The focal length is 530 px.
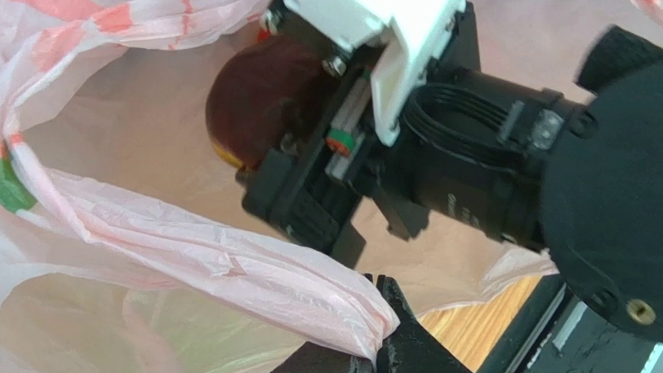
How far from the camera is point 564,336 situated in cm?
46.9

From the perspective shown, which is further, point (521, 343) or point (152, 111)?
point (521, 343)

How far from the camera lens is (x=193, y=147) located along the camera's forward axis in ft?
1.112

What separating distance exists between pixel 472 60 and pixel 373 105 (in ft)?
0.187

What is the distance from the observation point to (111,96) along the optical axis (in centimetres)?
33.3

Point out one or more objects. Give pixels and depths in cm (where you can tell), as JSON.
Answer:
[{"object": "dark maroon fruit", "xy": [246, 96], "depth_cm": 25.4}, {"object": "pink plastic bag", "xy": [94, 231]}]

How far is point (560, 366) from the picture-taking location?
461 millimetres

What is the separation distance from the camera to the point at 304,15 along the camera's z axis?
138 mm

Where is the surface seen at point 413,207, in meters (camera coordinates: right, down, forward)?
(0.032, 0.008, 0.203)

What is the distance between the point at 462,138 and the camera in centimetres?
17.2

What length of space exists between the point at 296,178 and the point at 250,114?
94 mm

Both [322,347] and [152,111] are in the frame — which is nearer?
[322,347]

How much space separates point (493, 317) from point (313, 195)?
329 millimetres

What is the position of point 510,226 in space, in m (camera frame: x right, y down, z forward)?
(0.061, 0.013, 0.174)

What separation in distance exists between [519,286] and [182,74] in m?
0.330

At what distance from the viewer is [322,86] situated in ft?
0.794

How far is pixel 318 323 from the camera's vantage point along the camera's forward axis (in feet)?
0.324

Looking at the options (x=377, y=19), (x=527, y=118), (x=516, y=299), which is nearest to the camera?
(x=377, y=19)
